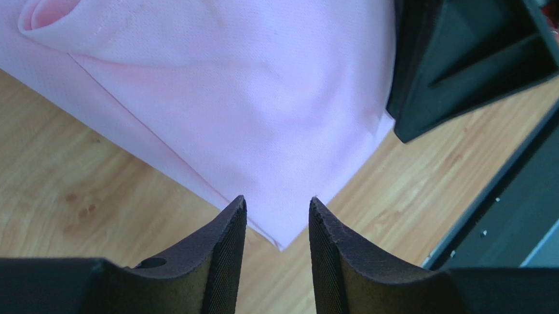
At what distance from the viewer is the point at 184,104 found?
173 millimetres

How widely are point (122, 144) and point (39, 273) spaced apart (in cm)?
14.9

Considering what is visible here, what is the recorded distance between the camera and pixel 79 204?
168mm

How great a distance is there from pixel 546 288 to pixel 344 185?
0.654 feet

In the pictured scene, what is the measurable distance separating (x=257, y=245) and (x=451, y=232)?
0.664 ft

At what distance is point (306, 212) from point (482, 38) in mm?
143

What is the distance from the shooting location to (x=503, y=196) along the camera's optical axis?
316 mm

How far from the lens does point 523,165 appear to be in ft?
1.033

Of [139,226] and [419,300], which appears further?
[139,226]

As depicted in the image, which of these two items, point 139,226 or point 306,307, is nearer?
point 139,226

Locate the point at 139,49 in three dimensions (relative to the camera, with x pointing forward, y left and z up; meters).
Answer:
(0.155, 0.070, 0.053)

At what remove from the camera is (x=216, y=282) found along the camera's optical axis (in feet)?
0.240

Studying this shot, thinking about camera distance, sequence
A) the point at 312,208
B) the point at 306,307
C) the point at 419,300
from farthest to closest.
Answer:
the point at 306,307
the point at 312,208
the point at 419,300

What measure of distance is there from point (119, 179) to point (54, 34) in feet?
0.250

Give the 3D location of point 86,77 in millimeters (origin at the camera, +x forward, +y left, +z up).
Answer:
(152, 94, 39)

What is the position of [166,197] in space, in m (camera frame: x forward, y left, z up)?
(0.185, 0.068, -0.024)

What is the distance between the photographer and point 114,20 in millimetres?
147

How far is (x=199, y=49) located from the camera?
165 millimetres

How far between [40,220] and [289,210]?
0.472 ft

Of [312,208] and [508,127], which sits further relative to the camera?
[508,127]

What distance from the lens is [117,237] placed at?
0.594ft

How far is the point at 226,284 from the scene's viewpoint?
88 millimetres

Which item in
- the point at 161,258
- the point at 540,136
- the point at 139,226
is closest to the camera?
the point at 161,258
